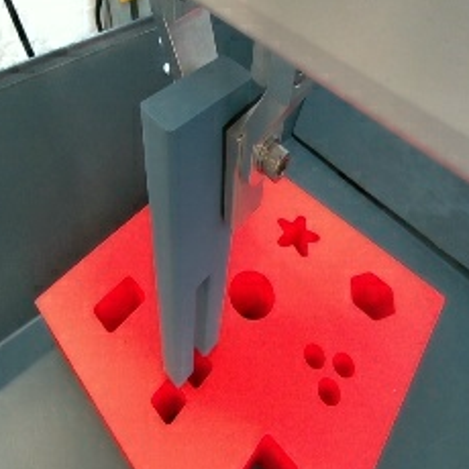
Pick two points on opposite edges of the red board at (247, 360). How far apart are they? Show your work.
Real size ≈ 24.1 cm
Opposite edges: (116, 440), (402, 267)
Apparent size = √((402 - 116)² + (440 - 267)²) = 334 px
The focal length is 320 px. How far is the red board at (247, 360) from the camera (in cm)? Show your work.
Distance = focal length × real size / apparent size = 320 × 24.1 / 334 = 23.1 cm
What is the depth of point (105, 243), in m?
0.271
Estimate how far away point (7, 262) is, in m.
0.261
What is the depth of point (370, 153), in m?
0.379
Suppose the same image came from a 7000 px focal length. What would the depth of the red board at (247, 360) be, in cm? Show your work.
Distance = focal length × real size / apparent size = 7000 × 24.1 / 334 = 505.1 cm
